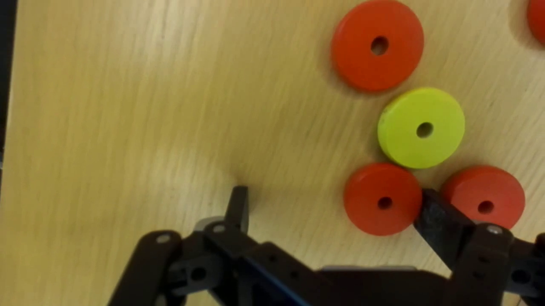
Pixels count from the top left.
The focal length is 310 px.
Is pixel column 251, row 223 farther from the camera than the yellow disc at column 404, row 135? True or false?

true

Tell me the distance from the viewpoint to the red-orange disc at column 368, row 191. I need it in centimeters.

~14.8 centimeters

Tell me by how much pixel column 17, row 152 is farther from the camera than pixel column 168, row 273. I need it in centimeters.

~6.1 centimeters

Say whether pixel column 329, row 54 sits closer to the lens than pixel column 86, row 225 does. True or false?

true

